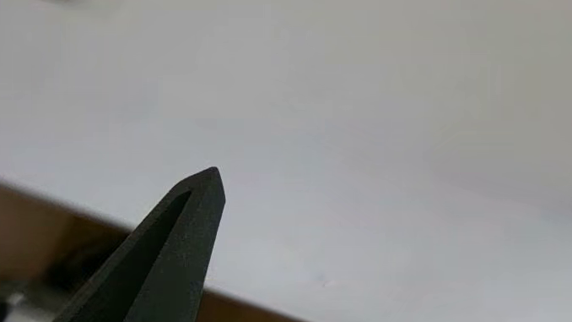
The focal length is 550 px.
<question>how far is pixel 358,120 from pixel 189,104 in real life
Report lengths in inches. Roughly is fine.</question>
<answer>6 inches</answer>
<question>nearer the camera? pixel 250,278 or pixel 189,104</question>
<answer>pixel 250,278</answer>
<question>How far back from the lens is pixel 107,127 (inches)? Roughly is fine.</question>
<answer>19 inches</answer>
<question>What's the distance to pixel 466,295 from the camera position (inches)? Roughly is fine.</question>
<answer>17 inches</answer>
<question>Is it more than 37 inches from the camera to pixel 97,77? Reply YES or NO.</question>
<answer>NO</answer>
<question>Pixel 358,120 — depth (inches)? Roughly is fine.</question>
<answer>20 inches</answer>
